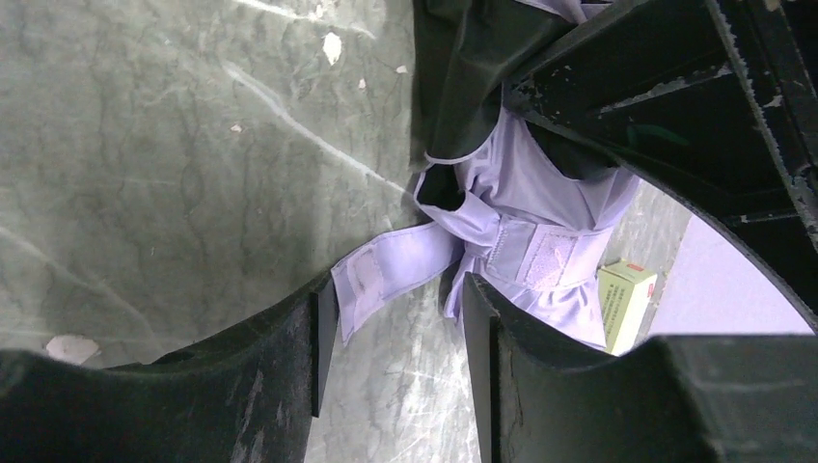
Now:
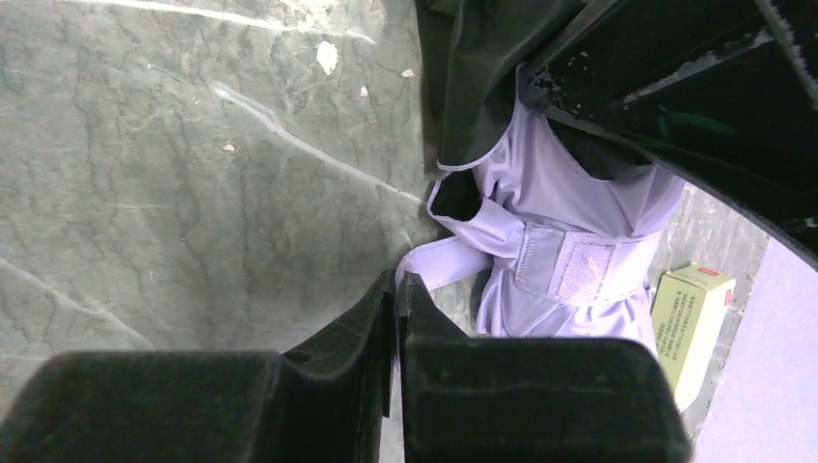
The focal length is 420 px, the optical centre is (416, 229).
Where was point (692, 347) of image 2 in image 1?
[620, 334]
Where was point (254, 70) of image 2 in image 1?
[265, 55]
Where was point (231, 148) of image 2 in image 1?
[238, 128]
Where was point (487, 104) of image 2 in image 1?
[484, 105]
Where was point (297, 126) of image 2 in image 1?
[300, 112]
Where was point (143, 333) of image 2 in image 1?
[139, 309]
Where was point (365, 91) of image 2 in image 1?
[363, 83]
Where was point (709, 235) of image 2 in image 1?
[636, 235]
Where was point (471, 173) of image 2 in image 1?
[452, 167]
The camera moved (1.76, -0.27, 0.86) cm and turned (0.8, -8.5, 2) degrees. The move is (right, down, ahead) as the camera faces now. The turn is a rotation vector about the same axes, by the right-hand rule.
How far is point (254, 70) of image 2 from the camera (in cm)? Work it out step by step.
In image 1: (265, 55)
Lens distortion: small
With the camera's turn undone = (265, 55) rotated by (-0.8, 8.5, -2) degrees = (327, 73)
Parallax in x = 327 − 254 = 73 px
Pixels from centre = 327 − 416 = -89 px
Depth = (focal length × move right − pixels from centre × move ahead) ÷ parallax = (420 × 1.76 − (-89) × 0.86) ÷ 73 = (739.2 − (-76.54)) ÷ 73 = 815.74 ÷ 73 = 11.2 cm
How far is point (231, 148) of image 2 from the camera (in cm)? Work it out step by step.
In image 1: (238, 128)
Lens distortion: small
With the camera's turn undone = (238, 128) rotated by (-0.8, 8.5, -2) degrees = (305, 144)
Parallax in x = 305 − 231 = 74 px
Pixels from centre = 305 − 416 = -111 px
Depth = (focal length × move right − pixels from centre × move ahead) ÷ parallax = (420 × 1.76 − (-111) × 0.86) ÷ 74 = (739.2 − (-95.46)) ÷ 74 = 834.66 ÷ 74 = 11.3 cm
